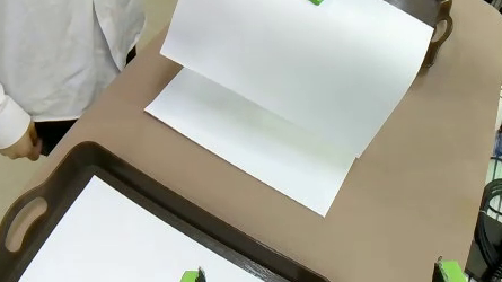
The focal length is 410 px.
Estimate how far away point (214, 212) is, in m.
0.515
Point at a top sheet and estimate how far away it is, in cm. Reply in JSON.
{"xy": [329, 65], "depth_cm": 46.9}
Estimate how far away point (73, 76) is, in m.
0.598
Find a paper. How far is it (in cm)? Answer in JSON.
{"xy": [247, 135], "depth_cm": 58.0}
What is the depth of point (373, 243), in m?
0.547
